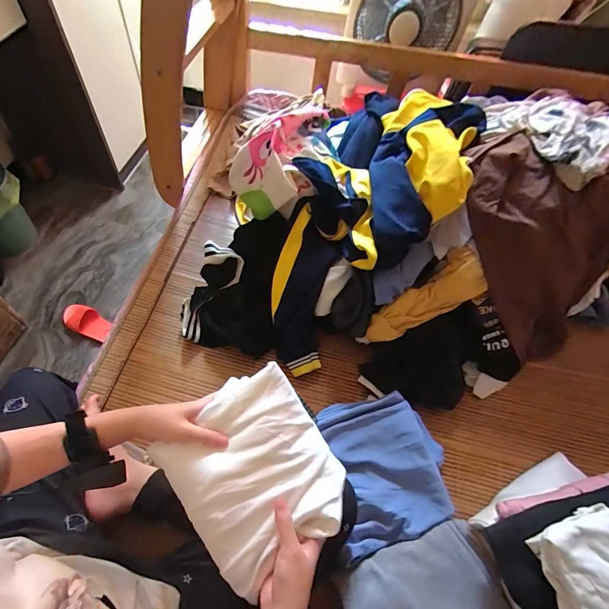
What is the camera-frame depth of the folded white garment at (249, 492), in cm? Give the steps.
Edge pixels: (230, 378), (332, 537)
True span parallel to the image plane: about 23.8 cm
Apparent span = sqrt((332 - 230)^2 + (537 - 378)^2) = 189 px
Focal length: about 330 px
Depth = focal length * true span / apparent span = 330 * 23.8 / 189 = 41.6 cm
